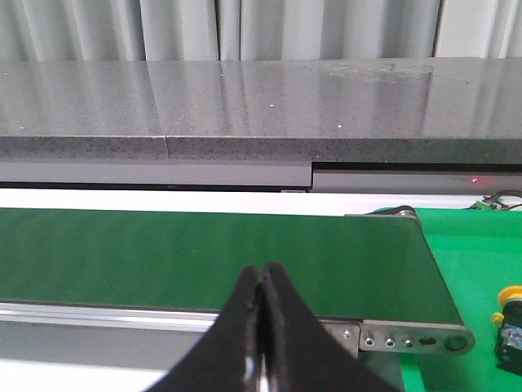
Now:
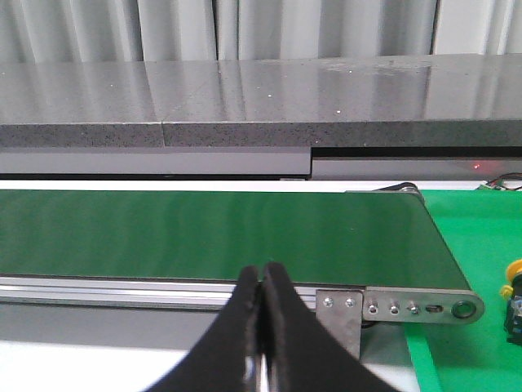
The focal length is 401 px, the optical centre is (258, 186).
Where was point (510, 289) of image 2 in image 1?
[501, 316]
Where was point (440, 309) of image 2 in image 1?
[433, 342]
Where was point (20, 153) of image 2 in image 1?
[27, 163]
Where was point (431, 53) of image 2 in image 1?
[433, 55]
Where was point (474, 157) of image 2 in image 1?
[472, 172]
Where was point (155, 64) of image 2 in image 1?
[157, 64]
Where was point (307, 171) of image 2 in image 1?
[308, 184]
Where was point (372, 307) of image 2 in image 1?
[368, 339]
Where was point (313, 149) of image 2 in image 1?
[314, 163]
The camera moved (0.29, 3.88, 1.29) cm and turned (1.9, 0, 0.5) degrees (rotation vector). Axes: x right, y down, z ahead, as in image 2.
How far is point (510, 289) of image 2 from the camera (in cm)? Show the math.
Same point in image 1: (501, 316)
Lens distortion: small
Without the rotation = (501, 316) rotated by (-1.9, 0, -0.5) degrees = (505, 329)
Parallax in y = 329 - 289 = 40 px
Pixels from centre = 329 - 186 = 143 px
Depth = (focal length × move down - pixels from centre × move ahead) / parallax = (401 × 3.88 - 143 × 1.29) / 40 = (1555.88 - 184.47) / 40 = 1371.41 / 40 = 34.3 cm
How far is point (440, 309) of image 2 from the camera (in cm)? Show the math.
Same point in image 1: (433, 342)
Lens distortion: small
Without the rotation = (433, 342) rotated by (-1.9, 0, -0.5) degrees = (437, 356)
Parallax in y = 356 - 309 = 47 px
Pixels from centre = 356 - 186 = 170 px
Depth = (focal length × move down - pixels from centre × move ahead) / parallax = (401 × 3.88 - 170 × 1.29) / 47 = (1555.88 - 219.3) / 47 = 1336.58 / 47 = 28.4 cm
